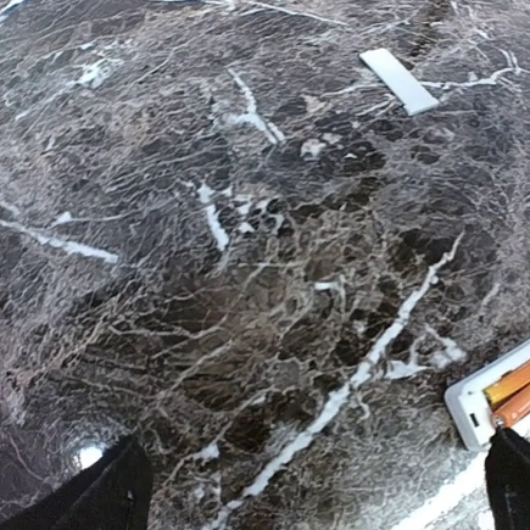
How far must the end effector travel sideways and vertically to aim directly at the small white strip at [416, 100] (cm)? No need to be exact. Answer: right 7 cm, up 6 cm
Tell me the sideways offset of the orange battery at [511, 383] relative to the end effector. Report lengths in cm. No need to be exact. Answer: right 9 cm
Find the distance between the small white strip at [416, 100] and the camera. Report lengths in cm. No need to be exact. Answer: approximately 27 cm
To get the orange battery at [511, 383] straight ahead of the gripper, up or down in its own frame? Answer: down
